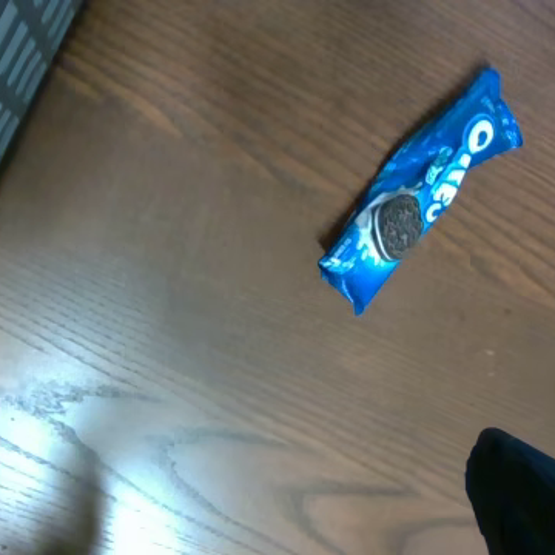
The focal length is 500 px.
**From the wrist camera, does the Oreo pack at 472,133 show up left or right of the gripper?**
It's right for the Oreo pack at 472,133.

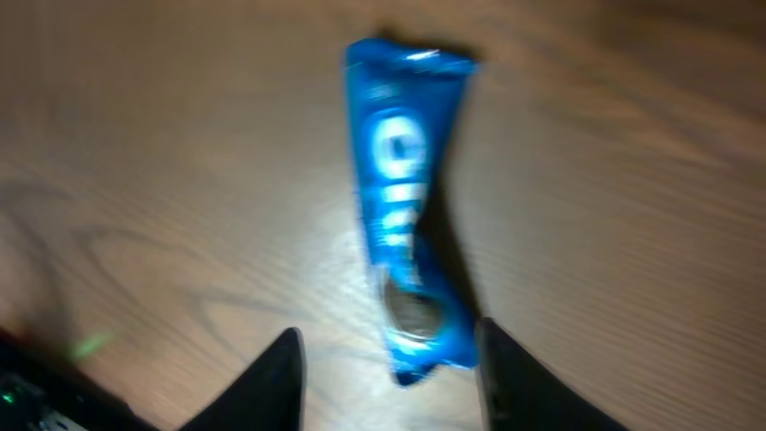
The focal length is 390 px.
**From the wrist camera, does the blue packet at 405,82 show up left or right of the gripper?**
It's right for the blue packet at 405,82.

